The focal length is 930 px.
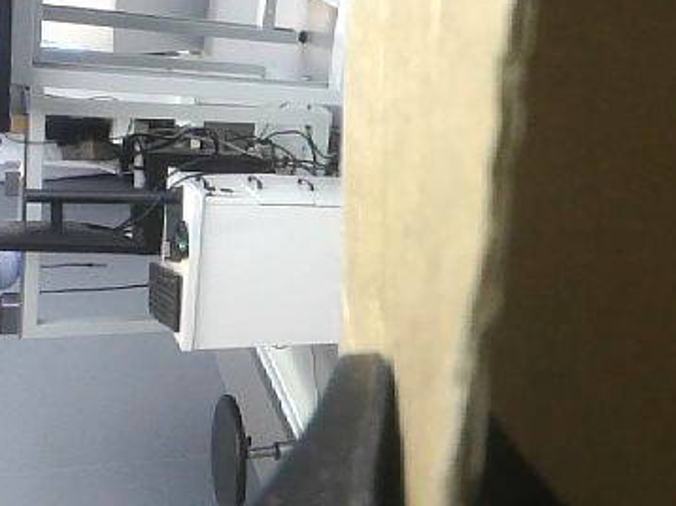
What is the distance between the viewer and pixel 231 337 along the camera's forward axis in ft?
8.657

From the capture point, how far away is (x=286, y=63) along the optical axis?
378.9cm

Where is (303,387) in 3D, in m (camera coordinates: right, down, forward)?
(-0.129, 0.507, 3.602)

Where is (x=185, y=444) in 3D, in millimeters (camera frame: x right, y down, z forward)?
(-522, 659, 3357)

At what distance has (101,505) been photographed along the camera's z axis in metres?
3.080

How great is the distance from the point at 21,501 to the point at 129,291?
28.16 inches

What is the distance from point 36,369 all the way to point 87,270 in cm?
47.3

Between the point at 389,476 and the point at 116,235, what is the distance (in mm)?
2828

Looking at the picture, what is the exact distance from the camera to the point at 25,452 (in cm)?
315.2

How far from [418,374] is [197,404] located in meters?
3.484

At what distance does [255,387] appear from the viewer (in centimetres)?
363.7

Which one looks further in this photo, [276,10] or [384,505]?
[276,10]

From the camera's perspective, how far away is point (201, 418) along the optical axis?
3463mm

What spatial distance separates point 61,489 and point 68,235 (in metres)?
0.838

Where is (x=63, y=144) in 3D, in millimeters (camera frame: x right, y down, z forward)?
(-832, -334, 2882)

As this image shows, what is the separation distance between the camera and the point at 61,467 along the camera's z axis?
10.328 feet

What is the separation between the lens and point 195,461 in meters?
3.311

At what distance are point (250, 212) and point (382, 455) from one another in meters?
2.490

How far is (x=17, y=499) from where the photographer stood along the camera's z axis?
3.013m
